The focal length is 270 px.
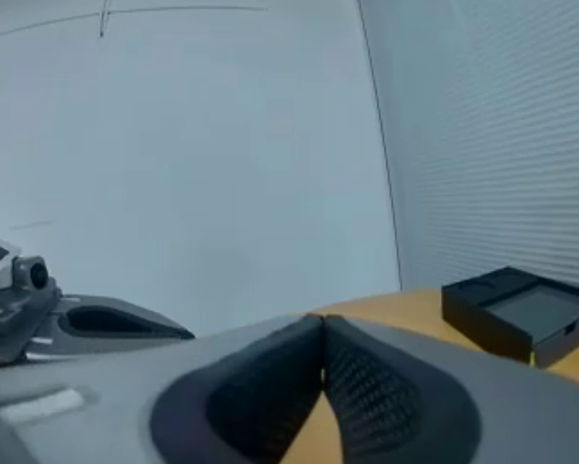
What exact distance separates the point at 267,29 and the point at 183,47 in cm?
47.7

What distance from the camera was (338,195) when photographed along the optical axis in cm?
138.5

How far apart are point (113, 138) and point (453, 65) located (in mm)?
1494

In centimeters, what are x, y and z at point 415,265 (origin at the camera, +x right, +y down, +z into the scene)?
(56.3, 16.4, 115.0)

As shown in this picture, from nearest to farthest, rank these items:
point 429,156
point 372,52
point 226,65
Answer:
point 429,156 < point 372,52 < point 226,65

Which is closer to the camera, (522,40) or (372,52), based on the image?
(522,40)

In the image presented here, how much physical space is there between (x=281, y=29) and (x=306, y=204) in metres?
1.014

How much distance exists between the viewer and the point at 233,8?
1198 millimetres

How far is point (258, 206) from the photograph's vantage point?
4.290ft

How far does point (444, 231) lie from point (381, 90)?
727mm

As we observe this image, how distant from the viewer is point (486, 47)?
55.6 centimetres

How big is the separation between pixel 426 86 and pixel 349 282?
1.030 metres

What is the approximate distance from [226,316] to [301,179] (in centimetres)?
77.0

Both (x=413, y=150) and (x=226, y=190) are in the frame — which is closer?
(x=413, y=150)

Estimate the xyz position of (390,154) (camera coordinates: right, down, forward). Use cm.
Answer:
(47.4, -35.9, 116.9)

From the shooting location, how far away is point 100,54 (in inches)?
42.79

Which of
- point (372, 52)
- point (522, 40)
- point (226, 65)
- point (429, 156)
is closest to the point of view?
point (522, 40)

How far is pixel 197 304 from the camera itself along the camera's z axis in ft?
4.219

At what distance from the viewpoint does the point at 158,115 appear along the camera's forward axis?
118.4cm

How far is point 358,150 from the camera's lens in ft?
4.393

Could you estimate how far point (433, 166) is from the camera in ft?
3.032

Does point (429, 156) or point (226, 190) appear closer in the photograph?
point (429, 156)

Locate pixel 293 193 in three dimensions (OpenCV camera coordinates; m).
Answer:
(0.021, -0.190, 1.337)
